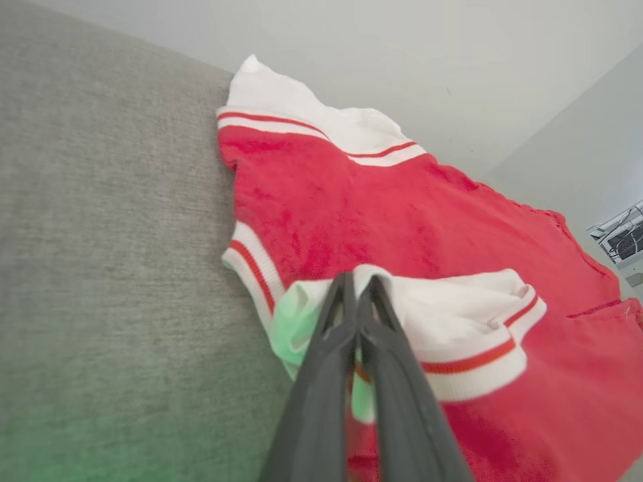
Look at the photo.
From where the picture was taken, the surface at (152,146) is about 16.9 centimeters away.
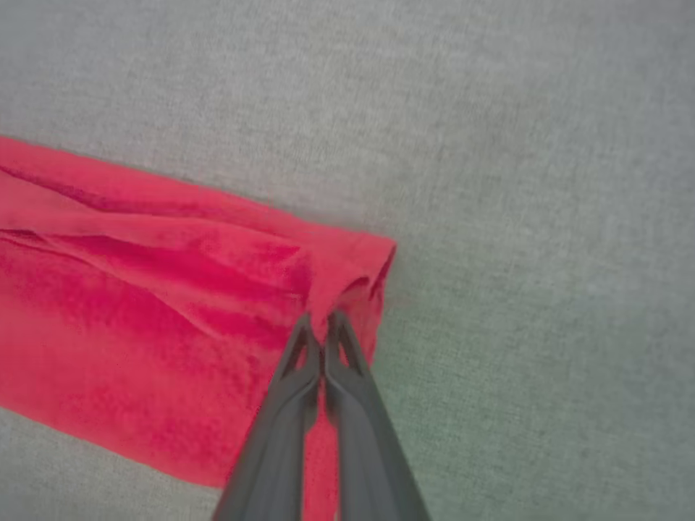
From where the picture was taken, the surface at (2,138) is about 16.4 centimeters away.
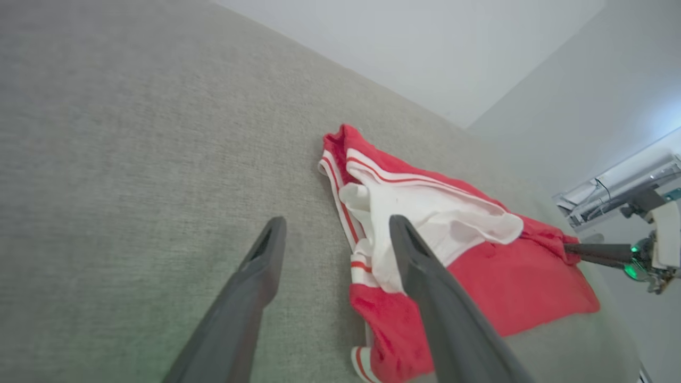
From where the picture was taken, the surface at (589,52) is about 63.2 centimeters away.
